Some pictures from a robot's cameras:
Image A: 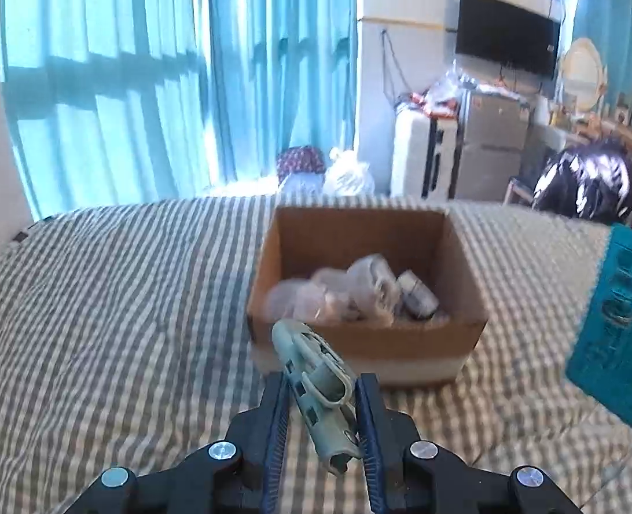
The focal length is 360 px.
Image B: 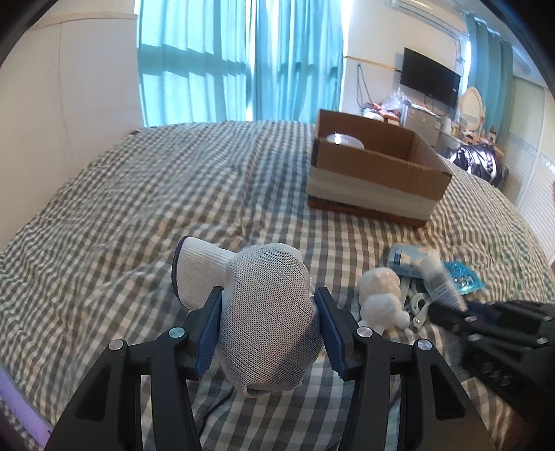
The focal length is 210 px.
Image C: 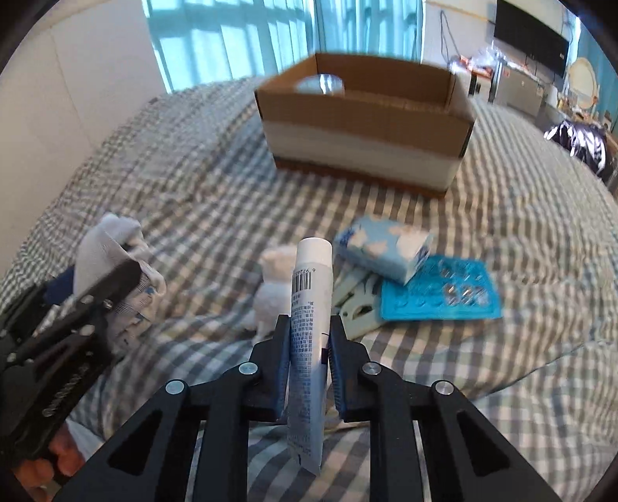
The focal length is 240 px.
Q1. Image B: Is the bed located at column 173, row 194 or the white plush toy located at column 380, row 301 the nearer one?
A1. the white plush toy

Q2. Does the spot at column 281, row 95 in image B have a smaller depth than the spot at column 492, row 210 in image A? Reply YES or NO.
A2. NO

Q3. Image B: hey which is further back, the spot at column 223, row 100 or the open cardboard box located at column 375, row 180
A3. the spot at column 223, row 100

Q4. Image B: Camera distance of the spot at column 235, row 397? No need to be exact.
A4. 5 in

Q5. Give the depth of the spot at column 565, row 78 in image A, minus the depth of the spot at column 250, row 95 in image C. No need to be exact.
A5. 49 in

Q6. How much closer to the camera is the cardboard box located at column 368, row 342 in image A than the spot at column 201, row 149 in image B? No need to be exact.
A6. 6 in

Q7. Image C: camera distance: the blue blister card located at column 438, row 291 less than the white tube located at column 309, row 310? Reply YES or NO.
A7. NO

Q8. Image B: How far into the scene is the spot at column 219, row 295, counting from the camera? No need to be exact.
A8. 4 in

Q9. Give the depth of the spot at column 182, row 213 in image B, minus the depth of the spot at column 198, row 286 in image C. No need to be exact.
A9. 2 in

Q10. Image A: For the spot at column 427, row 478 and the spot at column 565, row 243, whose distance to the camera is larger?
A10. the spot at column 565, row 243

